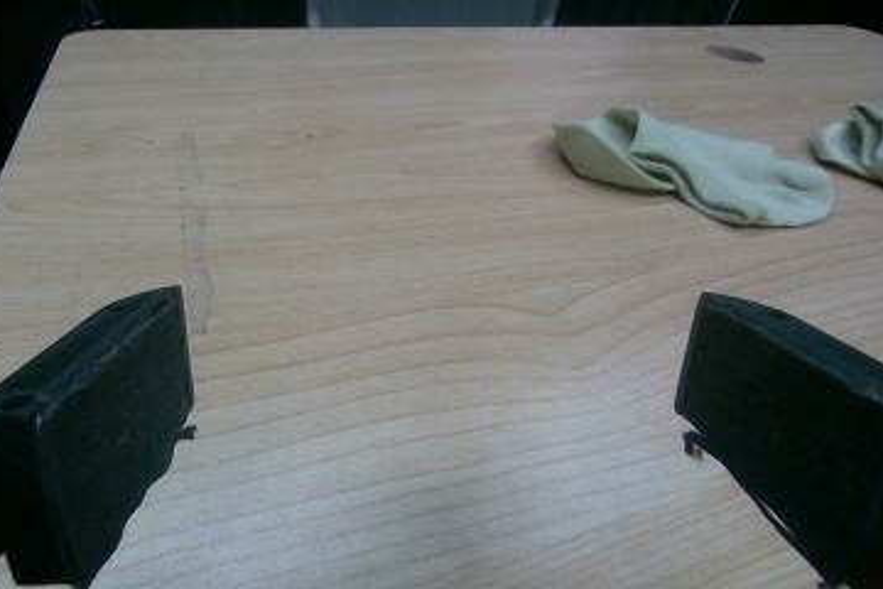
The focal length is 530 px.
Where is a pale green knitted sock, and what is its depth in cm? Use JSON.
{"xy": [629, 150], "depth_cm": 27.3}
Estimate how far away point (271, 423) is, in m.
0.152
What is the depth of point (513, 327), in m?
0.188
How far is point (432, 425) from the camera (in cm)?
15.5
